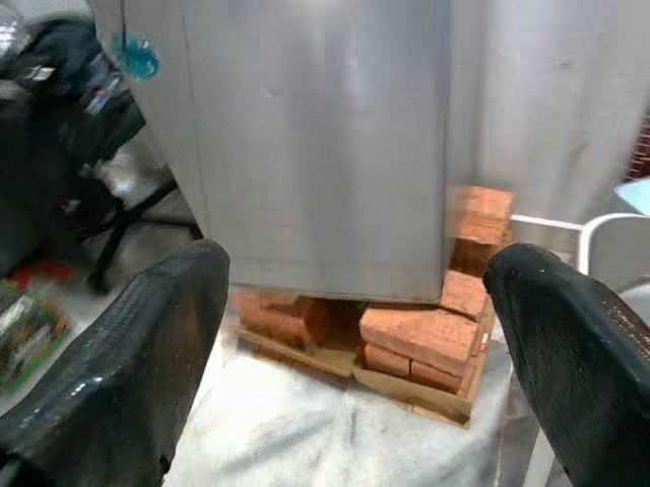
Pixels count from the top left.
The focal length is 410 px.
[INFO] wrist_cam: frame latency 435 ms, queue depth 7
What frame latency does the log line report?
435 ms
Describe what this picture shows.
Two black gripper fingers frame a large grey metallic object above reddish-orange bricks on a pale floor, with blurry clutter on the left.
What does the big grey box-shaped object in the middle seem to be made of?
Grey metal, by its look
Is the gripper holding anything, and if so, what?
Nothing that can be seen between its fingers
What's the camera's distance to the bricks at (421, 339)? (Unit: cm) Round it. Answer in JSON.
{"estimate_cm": 71}
